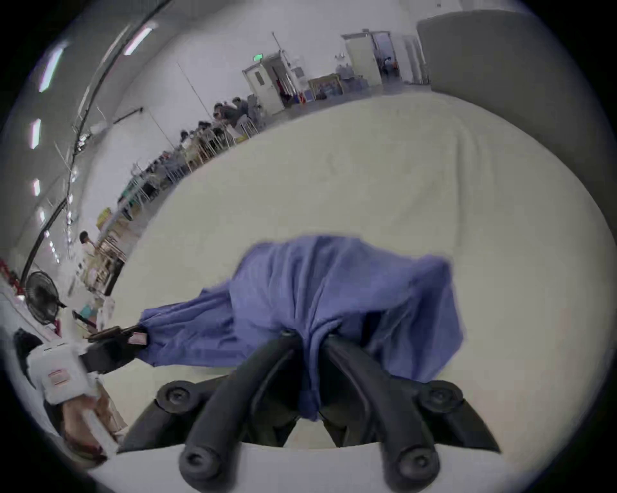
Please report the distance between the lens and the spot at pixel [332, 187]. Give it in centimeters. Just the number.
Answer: 33.7
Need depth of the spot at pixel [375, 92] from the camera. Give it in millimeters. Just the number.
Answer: 3613
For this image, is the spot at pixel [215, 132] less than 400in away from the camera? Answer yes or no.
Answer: yes
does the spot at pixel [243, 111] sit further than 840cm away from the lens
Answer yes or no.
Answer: no
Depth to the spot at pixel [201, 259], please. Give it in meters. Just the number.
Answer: 0.362
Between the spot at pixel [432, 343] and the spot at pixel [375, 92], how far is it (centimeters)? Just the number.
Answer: 580.0
